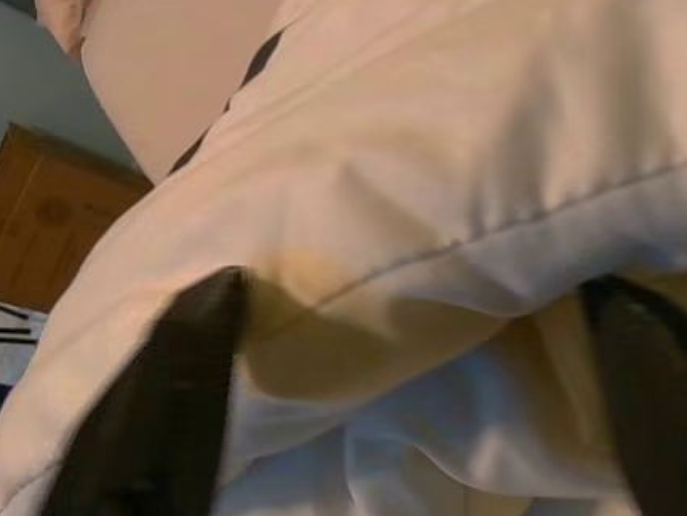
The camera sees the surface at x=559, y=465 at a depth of 12.0 cm.
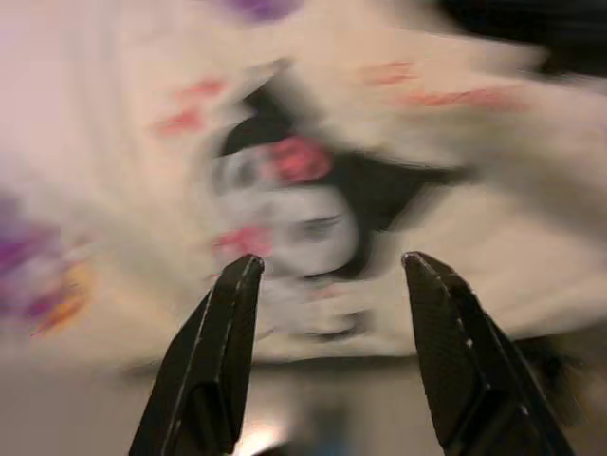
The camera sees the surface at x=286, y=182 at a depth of 29.2 cm.
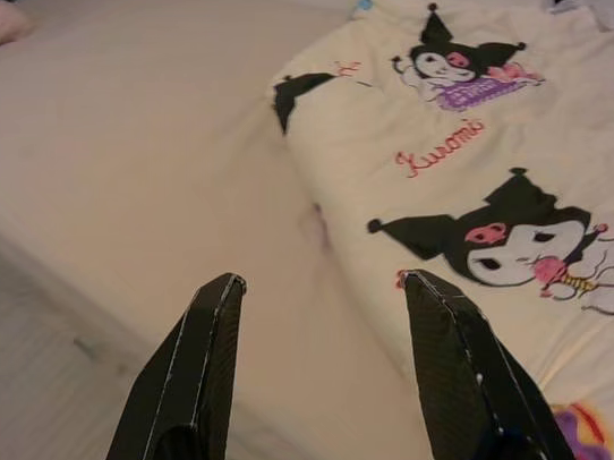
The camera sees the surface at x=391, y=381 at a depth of 48.5 cm.
